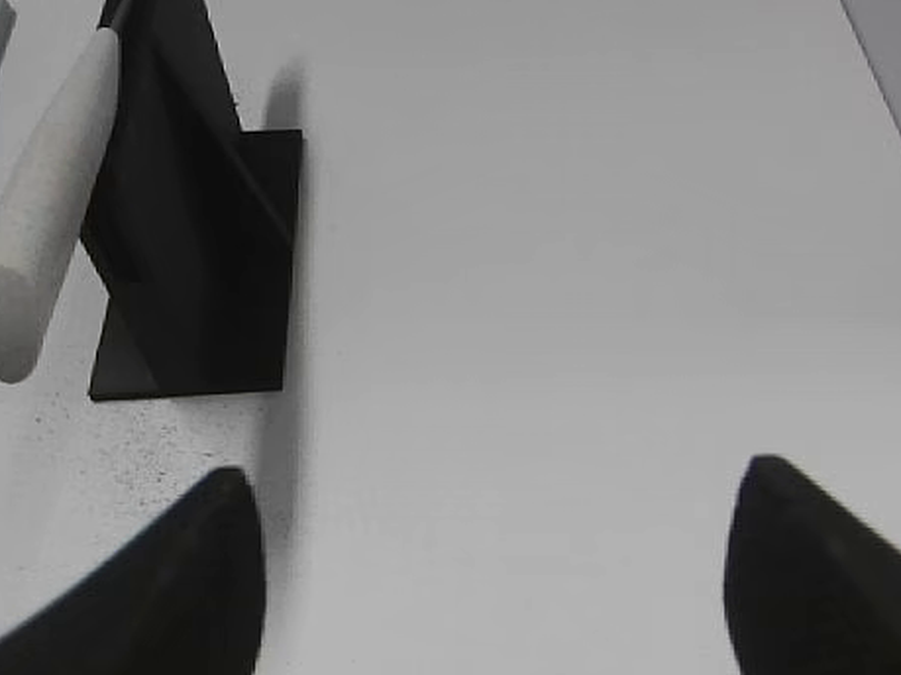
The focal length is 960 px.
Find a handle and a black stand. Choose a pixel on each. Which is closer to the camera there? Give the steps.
Handle: at (28, 248), depth ≈ 25.0 cm
Black stand: at (189, 220), depth ≈ 37.7 cm
Depths: 25.0 < 37.7
Closer to the camera: handle
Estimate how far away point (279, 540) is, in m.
0.36
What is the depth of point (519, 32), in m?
0.54
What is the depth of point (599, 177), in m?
0.47
